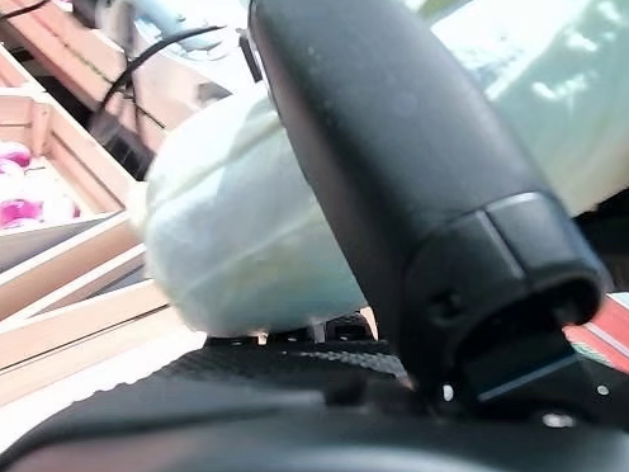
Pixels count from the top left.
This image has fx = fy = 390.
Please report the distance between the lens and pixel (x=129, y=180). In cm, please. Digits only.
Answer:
73.7
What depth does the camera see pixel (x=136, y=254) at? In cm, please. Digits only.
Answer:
58.5
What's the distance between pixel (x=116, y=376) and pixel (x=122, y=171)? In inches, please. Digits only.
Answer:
14.8
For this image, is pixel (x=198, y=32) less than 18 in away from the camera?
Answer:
yes
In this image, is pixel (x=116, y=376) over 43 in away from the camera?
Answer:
no
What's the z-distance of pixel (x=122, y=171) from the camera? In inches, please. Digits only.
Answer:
29.6
